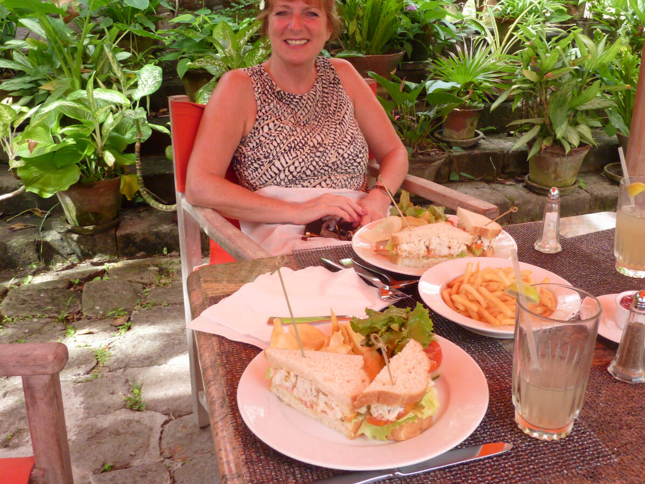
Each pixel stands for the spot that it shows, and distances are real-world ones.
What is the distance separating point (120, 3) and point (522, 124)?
255cm

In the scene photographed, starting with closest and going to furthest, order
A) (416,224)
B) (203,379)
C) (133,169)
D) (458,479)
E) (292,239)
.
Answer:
1. (458,479)
2. (203,379)
3. (416,224)
4. (292,239)
5. (133,169)

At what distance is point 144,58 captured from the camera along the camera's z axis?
12.5 feet

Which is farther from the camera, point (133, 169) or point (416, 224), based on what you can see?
point (133, 169)

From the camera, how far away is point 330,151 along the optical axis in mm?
2106

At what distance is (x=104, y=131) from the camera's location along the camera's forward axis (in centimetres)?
314

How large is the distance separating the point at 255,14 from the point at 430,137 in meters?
1.36

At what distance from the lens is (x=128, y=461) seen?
1.98m

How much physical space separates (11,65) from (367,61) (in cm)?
192

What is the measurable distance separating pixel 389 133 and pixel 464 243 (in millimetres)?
1096

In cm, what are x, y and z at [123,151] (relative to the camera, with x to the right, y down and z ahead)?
(-107, -49, 343)

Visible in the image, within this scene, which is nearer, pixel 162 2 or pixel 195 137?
pixel 195 137

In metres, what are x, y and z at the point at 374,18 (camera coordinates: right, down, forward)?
(0.32, -1.35, 3.77)

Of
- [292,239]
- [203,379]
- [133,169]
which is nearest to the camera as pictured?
[203,379]

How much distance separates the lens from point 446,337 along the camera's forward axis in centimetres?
101

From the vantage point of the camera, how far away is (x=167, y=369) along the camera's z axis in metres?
2.45

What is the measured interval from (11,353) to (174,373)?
142 centimetres

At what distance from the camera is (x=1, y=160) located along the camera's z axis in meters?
3.74

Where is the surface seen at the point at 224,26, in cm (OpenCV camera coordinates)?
(-50, -110, 322)

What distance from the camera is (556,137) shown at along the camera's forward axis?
11.6 feet

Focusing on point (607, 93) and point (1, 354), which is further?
point (607, 93)

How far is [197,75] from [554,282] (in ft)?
9.91

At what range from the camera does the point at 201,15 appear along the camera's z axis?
3.71 metres
